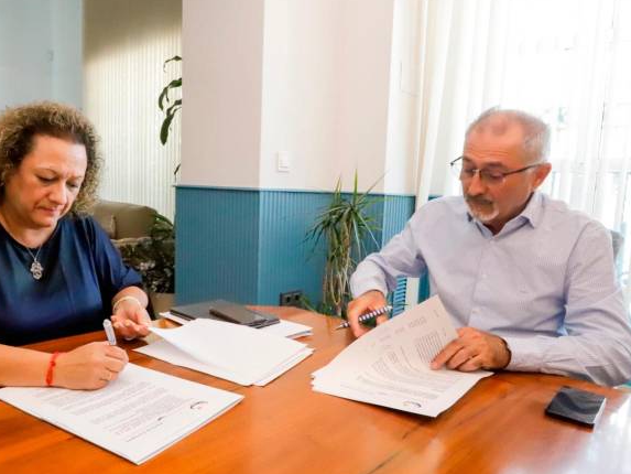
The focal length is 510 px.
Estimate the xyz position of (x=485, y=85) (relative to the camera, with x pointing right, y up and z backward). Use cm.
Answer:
(87, 78, -273)

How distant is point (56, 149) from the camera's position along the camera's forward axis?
112cm

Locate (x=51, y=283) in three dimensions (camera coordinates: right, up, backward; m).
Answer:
(-0.63, -0.11, -1.15)

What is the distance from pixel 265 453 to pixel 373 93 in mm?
2569

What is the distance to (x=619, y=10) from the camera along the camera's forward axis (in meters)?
2.38

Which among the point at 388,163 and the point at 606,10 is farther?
the point at 388,163

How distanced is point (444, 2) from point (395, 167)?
2.95 feet

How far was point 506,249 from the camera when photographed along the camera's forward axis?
141cm

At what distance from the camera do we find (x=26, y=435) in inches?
24.6

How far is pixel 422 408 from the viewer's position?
78 centimetres

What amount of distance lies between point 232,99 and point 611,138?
182 centimetres

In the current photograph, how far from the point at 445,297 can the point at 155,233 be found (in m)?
2.70

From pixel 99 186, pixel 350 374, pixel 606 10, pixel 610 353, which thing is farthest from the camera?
pixel 606 10

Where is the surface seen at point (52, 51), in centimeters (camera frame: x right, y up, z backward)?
(-315, 222, -587)

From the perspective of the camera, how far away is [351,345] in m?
1.05

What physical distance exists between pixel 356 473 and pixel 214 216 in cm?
238

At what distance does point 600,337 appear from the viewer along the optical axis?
1161 millimetres

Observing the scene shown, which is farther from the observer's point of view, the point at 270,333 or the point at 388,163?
the point at 388,163

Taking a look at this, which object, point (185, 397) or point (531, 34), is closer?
point (185, 397)

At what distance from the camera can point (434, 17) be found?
2896mm

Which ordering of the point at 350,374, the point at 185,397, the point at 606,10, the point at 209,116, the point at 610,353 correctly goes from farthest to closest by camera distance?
the point at 209,116
the point at 606,10
the point at 610,353
the point at 350,374
the point at 185,397

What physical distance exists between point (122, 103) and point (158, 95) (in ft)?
1.95

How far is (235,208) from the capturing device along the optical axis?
2.77m
